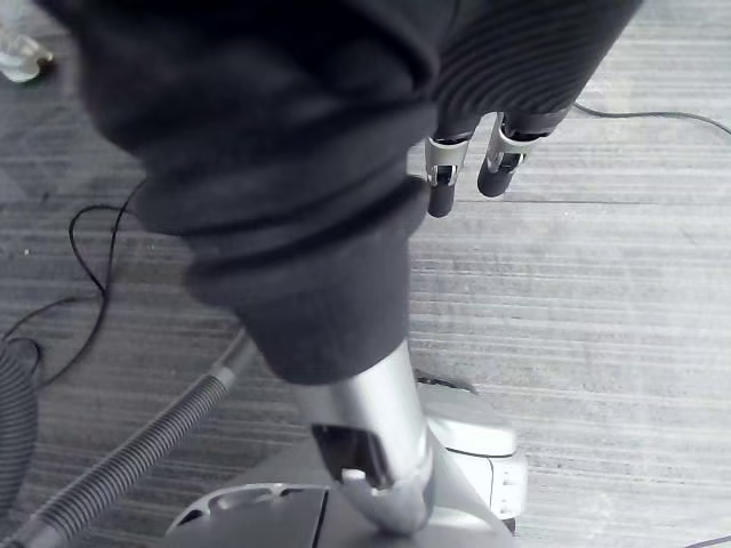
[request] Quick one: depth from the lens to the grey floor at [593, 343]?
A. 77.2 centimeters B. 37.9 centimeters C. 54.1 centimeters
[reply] C
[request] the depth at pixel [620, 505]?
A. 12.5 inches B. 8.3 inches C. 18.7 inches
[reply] C
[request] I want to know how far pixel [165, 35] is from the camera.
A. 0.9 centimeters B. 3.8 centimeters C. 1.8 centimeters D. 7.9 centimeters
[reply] B
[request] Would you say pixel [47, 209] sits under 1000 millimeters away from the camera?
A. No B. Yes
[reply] B
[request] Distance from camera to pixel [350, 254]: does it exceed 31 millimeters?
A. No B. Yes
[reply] B
